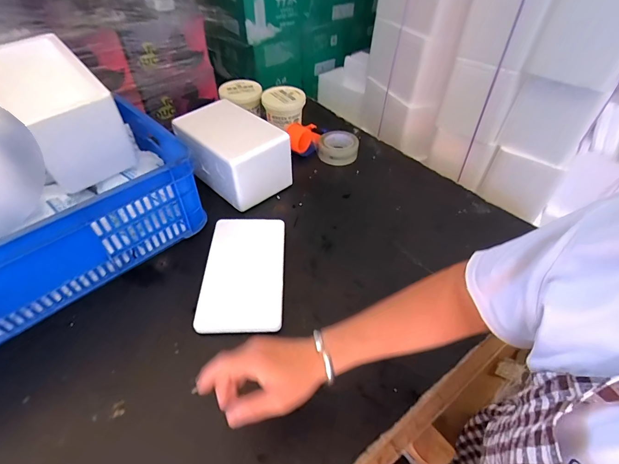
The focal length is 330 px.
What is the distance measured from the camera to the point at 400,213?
78.6 centimetres

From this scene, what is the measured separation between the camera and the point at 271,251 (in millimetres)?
663

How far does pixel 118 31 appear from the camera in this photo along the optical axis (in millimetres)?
887

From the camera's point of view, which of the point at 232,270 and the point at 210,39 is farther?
the point at 210,39

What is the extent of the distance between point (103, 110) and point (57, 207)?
189 millimetres

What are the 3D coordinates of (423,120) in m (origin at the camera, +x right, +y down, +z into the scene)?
(0.330, -0.320, 0.955)

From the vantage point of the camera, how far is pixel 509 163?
2.774 ft

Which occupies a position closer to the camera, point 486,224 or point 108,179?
point 108,179

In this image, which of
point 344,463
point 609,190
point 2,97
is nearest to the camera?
point 344,463

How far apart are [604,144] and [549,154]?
5.12 inches

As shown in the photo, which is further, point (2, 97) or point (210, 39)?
point (210, 39)

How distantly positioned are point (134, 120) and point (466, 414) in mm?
919

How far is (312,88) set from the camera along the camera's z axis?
142.4 centimetres

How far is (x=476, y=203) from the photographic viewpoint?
2.564 feet

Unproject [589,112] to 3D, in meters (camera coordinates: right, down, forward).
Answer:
(0.645, -0.275, 0.762)

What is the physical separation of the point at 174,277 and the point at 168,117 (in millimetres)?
681

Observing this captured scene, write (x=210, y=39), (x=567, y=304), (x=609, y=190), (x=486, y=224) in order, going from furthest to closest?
(x=210, y=39) → (x=609, y=190) → (x=486, y=224) → (x=567, y=304)

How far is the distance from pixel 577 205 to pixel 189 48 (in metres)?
1.194

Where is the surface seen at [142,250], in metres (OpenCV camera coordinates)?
(-0.326, 0.036, 0.646)

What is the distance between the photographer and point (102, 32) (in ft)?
2.837

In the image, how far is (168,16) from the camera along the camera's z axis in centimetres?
93.9

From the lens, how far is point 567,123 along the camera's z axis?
790mm

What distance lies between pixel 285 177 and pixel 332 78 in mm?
666
